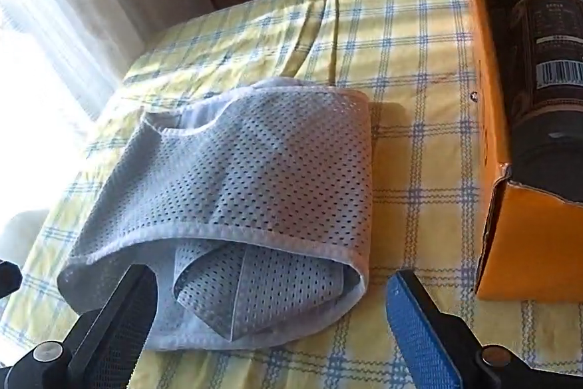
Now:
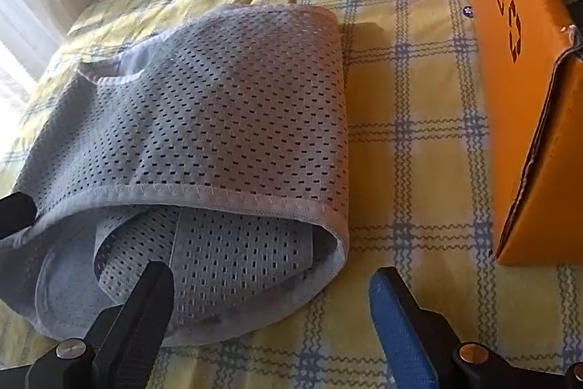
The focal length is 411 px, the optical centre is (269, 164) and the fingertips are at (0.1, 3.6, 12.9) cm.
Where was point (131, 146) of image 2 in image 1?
[208, 193]
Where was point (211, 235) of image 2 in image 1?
[269, 268]
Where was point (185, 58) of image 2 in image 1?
[250, 126]
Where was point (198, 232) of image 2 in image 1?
[259, 265]
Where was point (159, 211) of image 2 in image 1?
[230, 247]
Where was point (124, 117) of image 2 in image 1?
[200, 169]
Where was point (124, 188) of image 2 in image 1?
[204, 226]
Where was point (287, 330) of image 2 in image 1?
[320, 340]
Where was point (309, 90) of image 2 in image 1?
[345, 162]
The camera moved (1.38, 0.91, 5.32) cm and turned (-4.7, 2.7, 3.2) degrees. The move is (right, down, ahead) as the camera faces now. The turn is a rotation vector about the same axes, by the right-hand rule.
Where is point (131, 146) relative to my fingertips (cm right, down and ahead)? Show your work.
Same point in image 1: (208, 193)
Lens distortion: too large to triangulate
Depth ≈ 14.7 cm
Right of the camera ≈ -5.1 cm
Down from the camera ≈ -0.7 cm
From the fingertips = (right, down, depth) − fingertips = (-5.1, -0.7, 14.7) − (0.1, 3.6, 12.9) = (-5.2, -4.3, 1.8) cm
Between the fingers? no
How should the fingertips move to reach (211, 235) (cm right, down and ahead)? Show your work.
Same point in image 1: (269, 268)
Lens distortion: small
Corrected for the turn = (269, 268) rotated by (4.7, -2.7, -3.2) degrees = (255, 233)
Shift in x = 255 − 211 = 44 px
Pixels from centre = 255 − 269 = -14 px
Depth = (focal length × move right − pixels from centre × move ahead) ÷ shift = (411 × 1.38 − (-14) × 5.32) ÷ 44 = (567.18 − (-74.48)) ÷ 44 = 641.66 ÷ 44 = 14.6 cm
Right of the camera = (x − centre x) × depth ÷ focal length = (211 − 269) × 14.6 ÷ 411 = -2.1 cm
Down from the camera = (y − centre y) × depth ÷ focal length = (235 − 164) × 14.6 ÷ 411 = 2.5 cm
From the fingertips = (right, down, depth) − fingertips = (-2.1, 2.5, 14.6) − (0.1, 3.6, 12.9) = (-2.2, -1.1, 1.7) cm
Between the fingers? no
